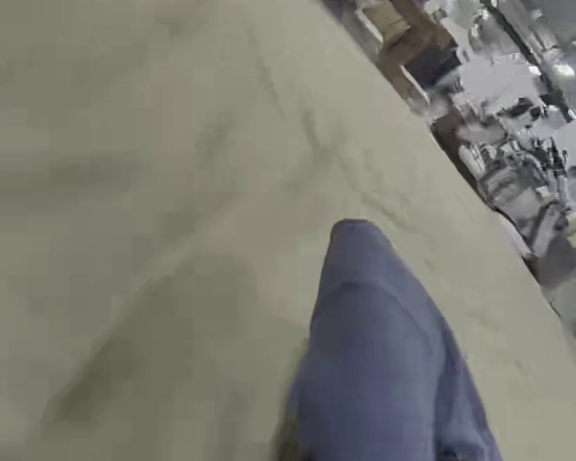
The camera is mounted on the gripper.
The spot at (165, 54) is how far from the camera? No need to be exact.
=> 23cm
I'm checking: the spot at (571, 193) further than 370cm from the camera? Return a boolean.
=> false
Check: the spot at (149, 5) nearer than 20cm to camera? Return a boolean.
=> false
